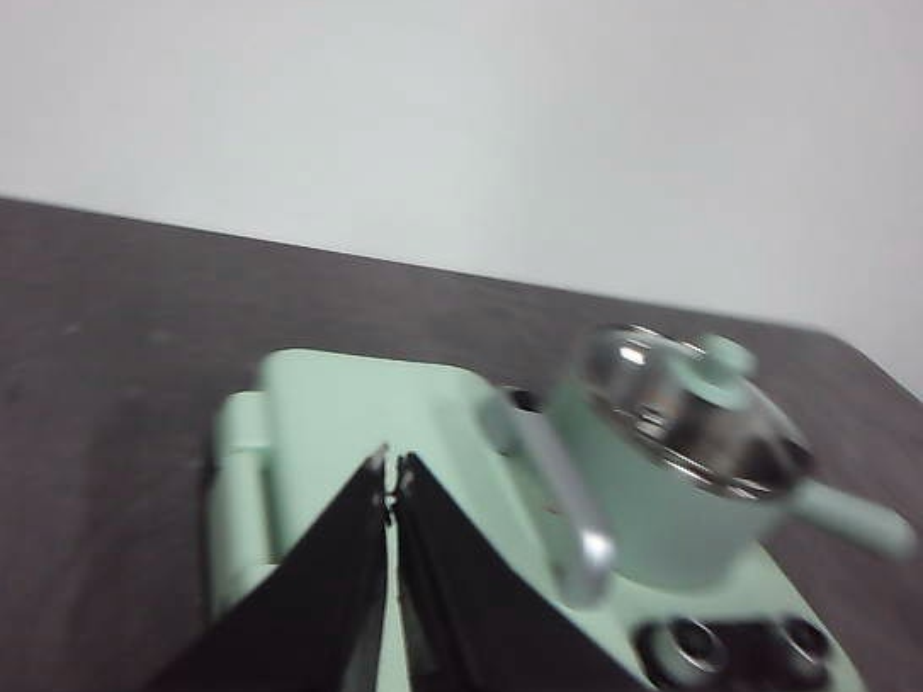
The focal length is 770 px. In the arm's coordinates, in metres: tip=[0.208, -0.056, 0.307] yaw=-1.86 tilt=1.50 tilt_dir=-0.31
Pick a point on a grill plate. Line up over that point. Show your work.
Grill plate: at (347, 429)
Where the gripper would land: below the image
Offset right in the image ≈ 0.024 m
Offset up in the image ≈ 0.274 m
Image right, in the arm's axes = (cos(yaw), sin(yaw)) = (cos(-1.86), sin(-1.86)) = (-0.285, -0.958)
Image up, in the arm's axes = (-sin(yaw), cos(yaw)) = (0.958, -0.285)
Move = offset right * image right + offset up * image up = 0.024 * (-0.285, -0.958) + 0.274 * (0.958, -0.285) = (0.256, -0.101) m
Goal = tip + move = (0.208, -0.056) + (0.256, -0.101) = (0.464, -0.157) m
Distance to move = sqrt(0.256^2 + (-0.101)^2) = 0.275 m
Lined up already (within 0.02 m)? 0.275 >= 0.02, so no
